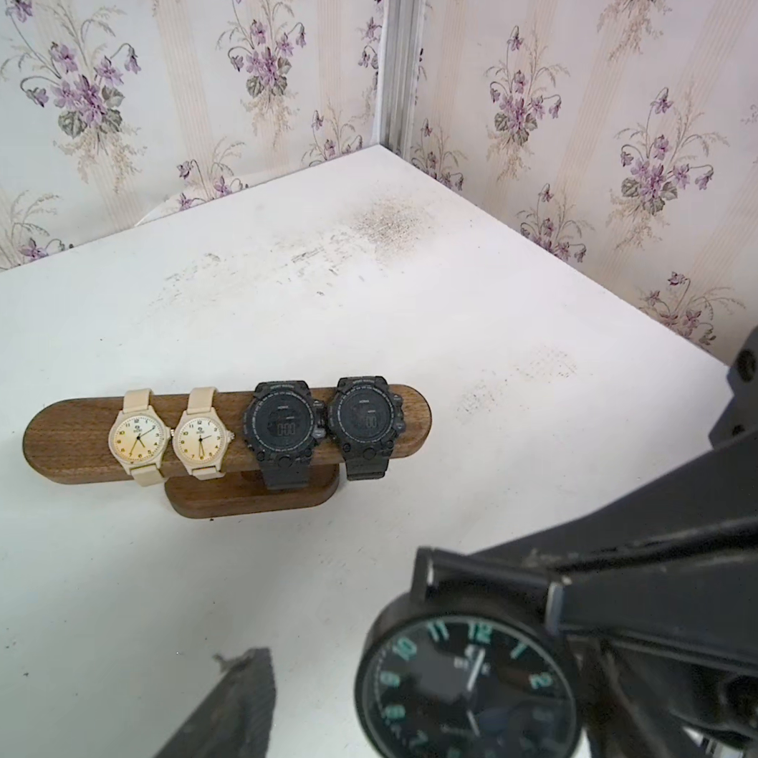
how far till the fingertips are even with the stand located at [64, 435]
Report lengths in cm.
approximately 19.2 centimeters
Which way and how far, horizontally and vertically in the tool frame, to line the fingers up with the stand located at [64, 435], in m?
left: 0.225 meters and down: 0.066 meters
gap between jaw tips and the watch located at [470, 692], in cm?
approximately 1.1 centimeters
